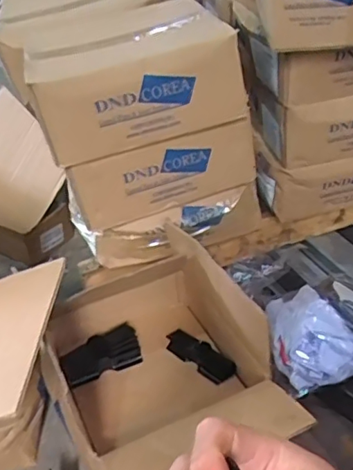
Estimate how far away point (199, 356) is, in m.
0.952
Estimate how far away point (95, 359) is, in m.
0.951
